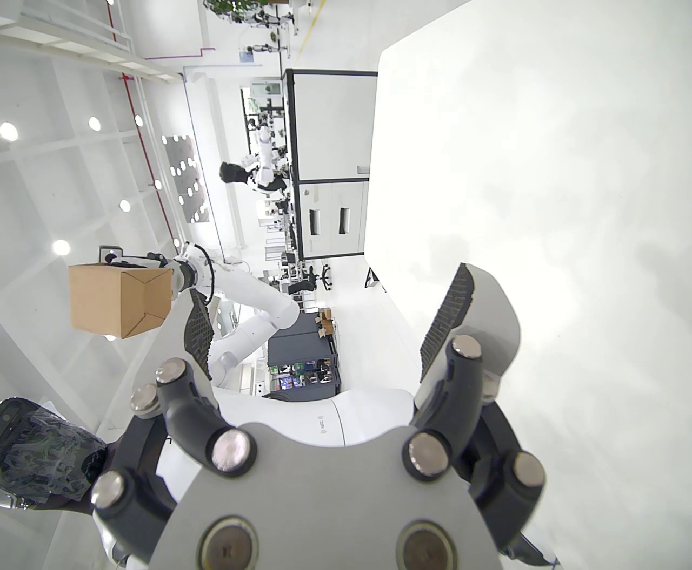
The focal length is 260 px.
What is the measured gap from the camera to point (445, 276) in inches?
18.60

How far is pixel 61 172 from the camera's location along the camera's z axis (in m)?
3.757

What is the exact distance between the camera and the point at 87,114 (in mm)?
4229

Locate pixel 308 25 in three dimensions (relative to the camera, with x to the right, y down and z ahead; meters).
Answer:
(-0.503, -4.363, 4.283)

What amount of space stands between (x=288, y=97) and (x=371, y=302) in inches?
108.15

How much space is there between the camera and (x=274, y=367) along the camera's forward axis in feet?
18.064

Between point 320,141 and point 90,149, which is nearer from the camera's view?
point 320,141

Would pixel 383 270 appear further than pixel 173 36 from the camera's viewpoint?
No

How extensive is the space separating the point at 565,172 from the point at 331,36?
425.7 cm

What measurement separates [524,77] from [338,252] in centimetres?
102.6

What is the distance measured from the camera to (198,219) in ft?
22.262

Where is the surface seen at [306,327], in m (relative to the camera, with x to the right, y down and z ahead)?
(-0.703, 1.172, 5.829)

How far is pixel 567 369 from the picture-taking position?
26.3cm

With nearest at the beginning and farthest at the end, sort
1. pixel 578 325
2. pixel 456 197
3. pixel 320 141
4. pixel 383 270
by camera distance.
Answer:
pixel 578 325 → pixel 456 197 → pixel 383 270 → pixel 320 141

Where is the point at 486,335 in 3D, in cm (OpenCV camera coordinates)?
(4.7, 1.9, 8.0)

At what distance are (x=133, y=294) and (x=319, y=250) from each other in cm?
96.0

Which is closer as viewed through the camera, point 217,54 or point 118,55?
point 118,55

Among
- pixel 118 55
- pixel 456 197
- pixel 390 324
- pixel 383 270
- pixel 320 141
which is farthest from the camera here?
pixel 118 55

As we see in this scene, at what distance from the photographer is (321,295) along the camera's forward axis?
20.460 ft

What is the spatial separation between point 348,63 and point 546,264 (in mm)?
3406

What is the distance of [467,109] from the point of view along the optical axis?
36.9 centimetres

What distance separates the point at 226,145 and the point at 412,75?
22.653 ft

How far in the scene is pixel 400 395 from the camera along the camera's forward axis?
60.5 cm
